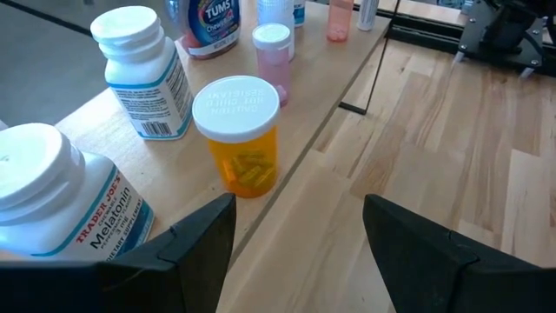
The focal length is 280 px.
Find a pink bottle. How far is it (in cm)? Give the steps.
Location: (271, 34)
Edges: (258, 65), (288, 65)
Span in the image = 288 - 258 = 30 px
Real span ≈ 2.3 cm
Depth = focal length · real span / span in the image = 280 · 2.3 / 30 = 21.5 cm
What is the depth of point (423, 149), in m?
0.393
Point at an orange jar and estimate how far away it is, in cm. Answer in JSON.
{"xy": [236, 104], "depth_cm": 14.4}
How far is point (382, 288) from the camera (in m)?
0.287
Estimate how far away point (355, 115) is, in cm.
44.0
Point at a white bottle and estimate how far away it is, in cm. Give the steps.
Location: (145, 77)
Edges: (110, 86), (180, 61)
Span in the image = √((180 - 110)² + (86 - 61)²) = 74 px
Real span ≈ 4.8 cm
Depth = focal length · real span / span in the image = 280 · 4.8 / 74 = 18.2 cm
